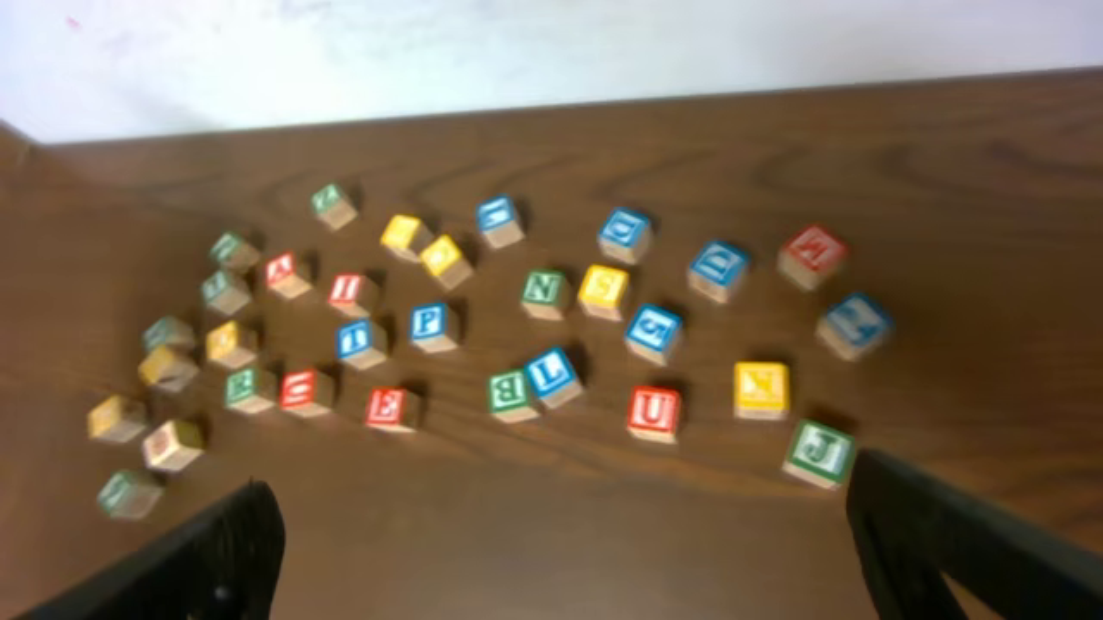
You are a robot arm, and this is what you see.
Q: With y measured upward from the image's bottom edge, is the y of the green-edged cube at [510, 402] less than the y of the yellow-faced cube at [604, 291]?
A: yes
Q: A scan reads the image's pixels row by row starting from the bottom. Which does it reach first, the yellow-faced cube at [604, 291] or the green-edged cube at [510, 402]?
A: the green-edged cube
